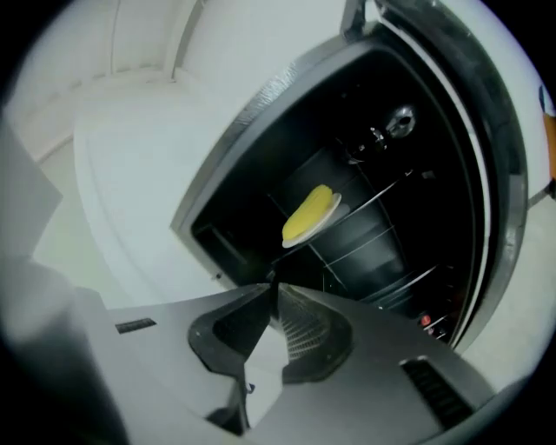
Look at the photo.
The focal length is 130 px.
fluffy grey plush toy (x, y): No fluffy grey plush toy in view
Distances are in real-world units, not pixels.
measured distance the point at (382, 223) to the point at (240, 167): 18.0 inches
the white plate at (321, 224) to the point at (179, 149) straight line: 28.5 inches
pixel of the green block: No green block in this image
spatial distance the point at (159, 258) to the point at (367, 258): 31.8 inches
